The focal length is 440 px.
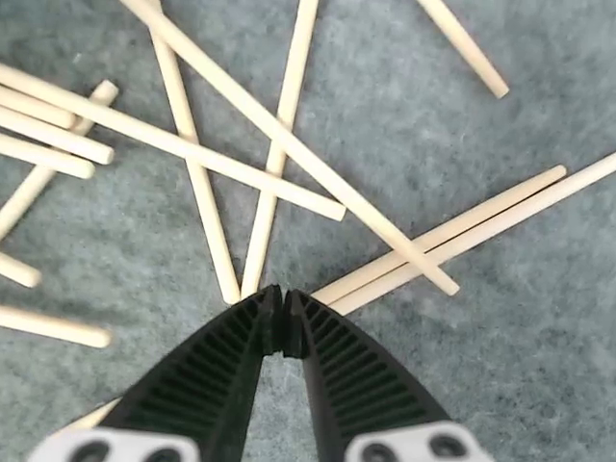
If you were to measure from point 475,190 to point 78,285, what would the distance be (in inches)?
5.44

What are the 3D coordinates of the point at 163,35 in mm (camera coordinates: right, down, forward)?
(-44, -60, 138)

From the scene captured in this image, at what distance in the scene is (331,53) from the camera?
14.9 cm

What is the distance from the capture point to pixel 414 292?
153mm

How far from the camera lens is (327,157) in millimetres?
149

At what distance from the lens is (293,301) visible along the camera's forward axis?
12.1cm

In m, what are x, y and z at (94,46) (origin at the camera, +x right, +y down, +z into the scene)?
(-0.068, -0.058, 0.142)

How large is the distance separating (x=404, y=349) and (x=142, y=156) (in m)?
0.111

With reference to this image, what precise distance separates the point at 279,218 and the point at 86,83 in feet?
0.251

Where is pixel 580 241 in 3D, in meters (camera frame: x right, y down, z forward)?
(0.099, 0.005, 0.157)

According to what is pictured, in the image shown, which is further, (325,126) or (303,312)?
(325,126)

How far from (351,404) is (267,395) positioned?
0.072 m

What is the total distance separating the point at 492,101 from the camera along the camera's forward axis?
0.153 meters

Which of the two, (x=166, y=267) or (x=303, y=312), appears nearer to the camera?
(x=303, y=312)

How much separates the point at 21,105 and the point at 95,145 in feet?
0.085

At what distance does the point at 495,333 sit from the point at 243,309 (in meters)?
0.094

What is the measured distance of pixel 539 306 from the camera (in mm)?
156

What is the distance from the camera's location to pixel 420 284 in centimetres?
15.3

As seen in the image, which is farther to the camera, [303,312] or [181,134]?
[181,134]

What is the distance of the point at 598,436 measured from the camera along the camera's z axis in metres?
0.159

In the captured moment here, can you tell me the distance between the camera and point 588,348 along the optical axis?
158 mm
